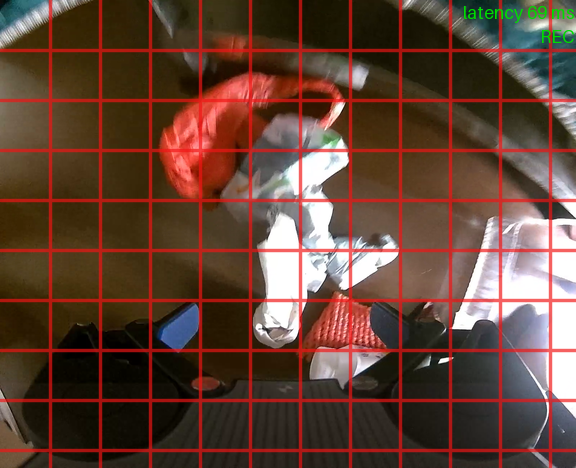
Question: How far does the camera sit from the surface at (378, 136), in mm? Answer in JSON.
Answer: {"value_mm": 268}

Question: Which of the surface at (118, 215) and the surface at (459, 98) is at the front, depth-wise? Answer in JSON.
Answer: {"value": "surface at (459, 98)"}

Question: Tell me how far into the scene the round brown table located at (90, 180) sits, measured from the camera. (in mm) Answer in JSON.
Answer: {"value_mm": 272}

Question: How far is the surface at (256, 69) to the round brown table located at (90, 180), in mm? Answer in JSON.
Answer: {"value_mm": 242}

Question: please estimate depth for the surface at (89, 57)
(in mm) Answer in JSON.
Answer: {"value_mm": 251}

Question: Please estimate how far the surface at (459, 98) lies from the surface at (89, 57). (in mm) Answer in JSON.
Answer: {"value_mm": 469}

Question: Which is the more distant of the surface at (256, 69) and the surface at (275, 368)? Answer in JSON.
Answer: {"value": "surface at (275, 368)"}

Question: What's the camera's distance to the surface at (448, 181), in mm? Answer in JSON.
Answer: {"value_mm": 272}

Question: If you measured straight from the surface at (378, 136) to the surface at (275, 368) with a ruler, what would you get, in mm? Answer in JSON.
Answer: {"value_mm": 289}

